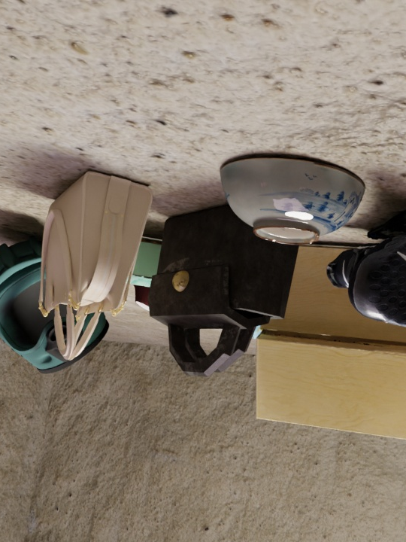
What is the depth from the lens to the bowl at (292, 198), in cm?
68.8
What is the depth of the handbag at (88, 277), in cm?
80.2
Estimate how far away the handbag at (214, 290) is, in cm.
82.6
